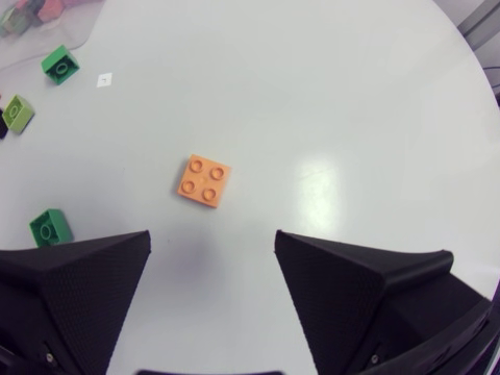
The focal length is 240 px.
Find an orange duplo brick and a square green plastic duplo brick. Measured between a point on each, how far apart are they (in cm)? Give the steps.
Orange duplo brick: pixel (205, 173), depth ≈ 17.1 cm
Square green plastic duplo brick: pixel (59, 64), depth ≈ 18.8 cm
Offset across the image ≈ 19.3 cm
Depth offset = 18.8 − 17.1 = 1.7 cm
Total distance = √(offset across the image² + depth offset²) = √(19.3² + 1.7²) = 19.4 cm
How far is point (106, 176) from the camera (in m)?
0.19
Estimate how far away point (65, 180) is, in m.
0.19
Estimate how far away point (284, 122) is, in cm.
19.6
